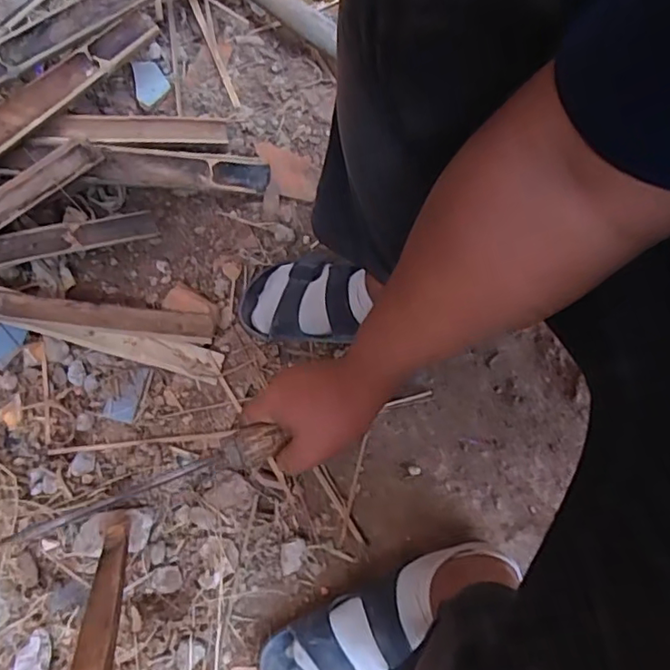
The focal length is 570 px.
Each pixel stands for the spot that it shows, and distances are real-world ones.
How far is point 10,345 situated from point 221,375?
26.5 cm

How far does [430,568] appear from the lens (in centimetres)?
58.0

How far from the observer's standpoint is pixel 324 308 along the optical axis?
67.0cm

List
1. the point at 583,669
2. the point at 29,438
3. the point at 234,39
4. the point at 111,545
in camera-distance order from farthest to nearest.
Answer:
the point at 234,39, the point at 29,438, the point at 111,545, the point at 583,669

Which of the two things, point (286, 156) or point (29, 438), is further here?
point (286, 156)

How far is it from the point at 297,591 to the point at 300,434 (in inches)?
10.00

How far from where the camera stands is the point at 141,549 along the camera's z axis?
61.6 cm

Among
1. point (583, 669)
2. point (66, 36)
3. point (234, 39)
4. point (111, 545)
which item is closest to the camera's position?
point (583, 669)

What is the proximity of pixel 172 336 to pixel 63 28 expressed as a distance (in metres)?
0.470

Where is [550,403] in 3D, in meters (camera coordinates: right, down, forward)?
(0.248, 0.078, 0.736)

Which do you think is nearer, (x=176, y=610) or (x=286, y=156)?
(x=176, y=610)

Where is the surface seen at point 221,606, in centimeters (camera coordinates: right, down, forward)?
(-12.3, 27.8, 59.3)

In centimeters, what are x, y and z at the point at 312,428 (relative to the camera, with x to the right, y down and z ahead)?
(-2.3, 7.2, 46.1)

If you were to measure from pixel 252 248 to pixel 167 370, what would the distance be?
0.196 m

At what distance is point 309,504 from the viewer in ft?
2.166

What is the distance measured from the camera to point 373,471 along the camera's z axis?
681mm

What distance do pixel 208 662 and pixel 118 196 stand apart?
591mm

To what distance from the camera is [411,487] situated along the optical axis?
2.231 feet

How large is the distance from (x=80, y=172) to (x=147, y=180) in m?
0.090

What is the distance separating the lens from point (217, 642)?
0.589m

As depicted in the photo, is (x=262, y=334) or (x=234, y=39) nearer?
(x=262, y=334)

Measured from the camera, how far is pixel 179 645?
57.9cm

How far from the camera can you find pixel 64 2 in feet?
2.738
